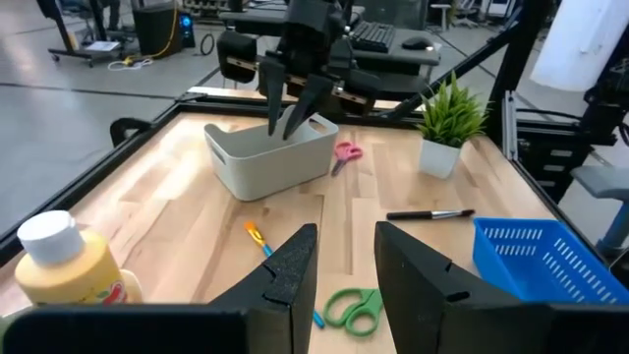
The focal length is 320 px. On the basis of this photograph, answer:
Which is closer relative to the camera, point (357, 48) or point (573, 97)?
point (357, 48)

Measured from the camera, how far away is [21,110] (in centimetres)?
279.8

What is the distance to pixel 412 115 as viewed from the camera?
0.745m

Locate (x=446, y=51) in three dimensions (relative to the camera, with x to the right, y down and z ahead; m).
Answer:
(1.641, -1.625, 4.010)

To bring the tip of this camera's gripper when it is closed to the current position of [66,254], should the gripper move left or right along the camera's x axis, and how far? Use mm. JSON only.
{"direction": "left", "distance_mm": 164}

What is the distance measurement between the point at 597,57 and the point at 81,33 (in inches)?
247.29

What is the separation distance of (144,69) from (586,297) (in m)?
4.578

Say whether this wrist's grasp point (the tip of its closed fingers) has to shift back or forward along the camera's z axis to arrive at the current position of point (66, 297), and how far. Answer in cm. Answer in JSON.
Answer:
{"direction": "forward", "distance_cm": 8.4}

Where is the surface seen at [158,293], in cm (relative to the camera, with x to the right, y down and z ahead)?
(-17.3, 12.4, 34.4)

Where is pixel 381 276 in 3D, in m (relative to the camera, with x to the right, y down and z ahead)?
(0.019, 0.029, 0.095)

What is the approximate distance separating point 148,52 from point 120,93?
4.475 feet

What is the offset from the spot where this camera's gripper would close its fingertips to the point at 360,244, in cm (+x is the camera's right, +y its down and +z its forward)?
(4.7, 6.6, 31.3)

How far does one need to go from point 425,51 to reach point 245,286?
1242mm

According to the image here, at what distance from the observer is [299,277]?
68mm

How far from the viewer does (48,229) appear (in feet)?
0.613

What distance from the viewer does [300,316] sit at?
6.9 centimetres

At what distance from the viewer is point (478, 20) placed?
492.0 cm

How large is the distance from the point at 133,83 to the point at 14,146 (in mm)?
1477

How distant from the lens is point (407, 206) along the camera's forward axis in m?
0.497

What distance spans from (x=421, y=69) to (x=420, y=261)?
3.734 feet

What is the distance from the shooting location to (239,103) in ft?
2.560

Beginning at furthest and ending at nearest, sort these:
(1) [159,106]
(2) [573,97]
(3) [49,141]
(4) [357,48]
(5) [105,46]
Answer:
(5) [105,46]
(2) [573,97]
(1) [159,106]
(3) [49,141]
(4) [357,48]

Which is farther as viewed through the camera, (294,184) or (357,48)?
(357,48)

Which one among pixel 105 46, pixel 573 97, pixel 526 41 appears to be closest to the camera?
pixel 526 41

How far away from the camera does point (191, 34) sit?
4684 millimetres

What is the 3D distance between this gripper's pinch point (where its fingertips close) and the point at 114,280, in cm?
19.8

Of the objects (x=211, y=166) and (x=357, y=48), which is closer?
(x=211, y=166)
